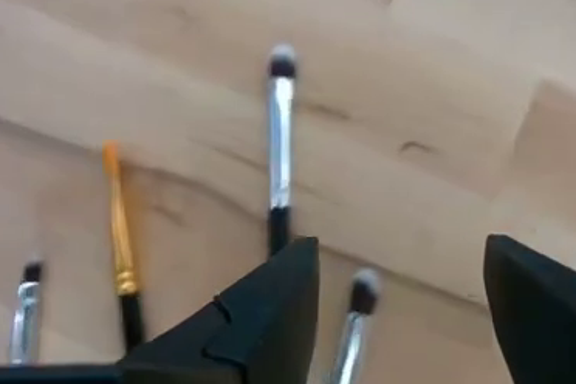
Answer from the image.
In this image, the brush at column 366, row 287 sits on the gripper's left.
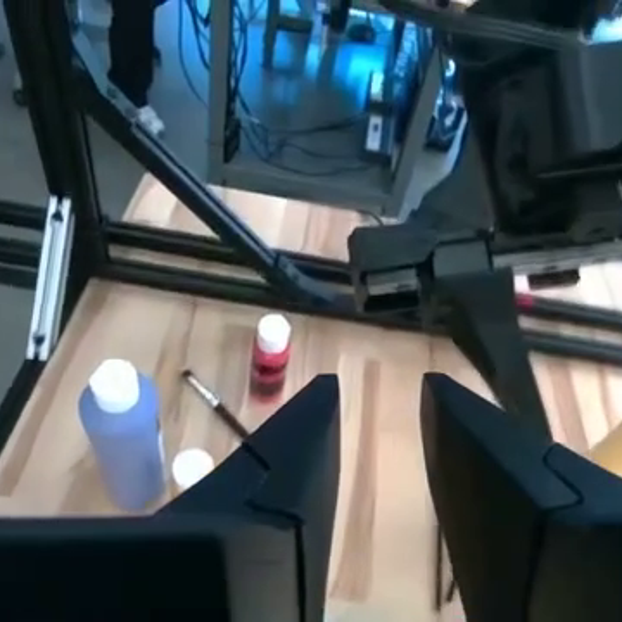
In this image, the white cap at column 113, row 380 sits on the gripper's left.
